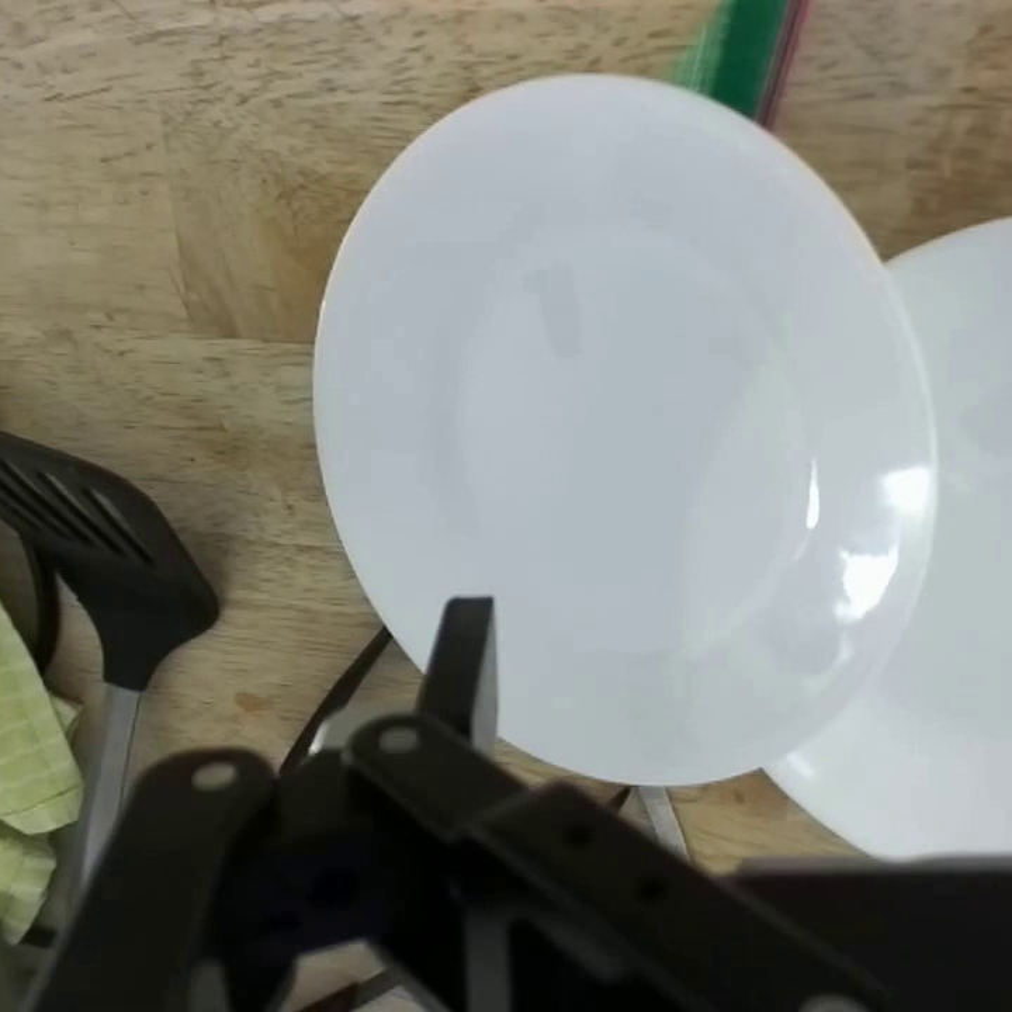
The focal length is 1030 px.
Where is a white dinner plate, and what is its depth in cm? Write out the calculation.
Position in the image: (626, 440)
Opposite edges: (538, 82), (707, 778)
Apparent size = √((707 - 538)² + (778 - 82)²) = 716 px
True size ≈ 16.8 cm
Distance from the camera = focal length × true size / apparent size = 1030 × 16.8 / 716 = 24.2 cm
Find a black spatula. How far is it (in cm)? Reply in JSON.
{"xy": [83, 515], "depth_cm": 29.7}
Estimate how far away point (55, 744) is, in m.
0.356
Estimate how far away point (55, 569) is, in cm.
35.1
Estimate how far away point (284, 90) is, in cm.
26.8
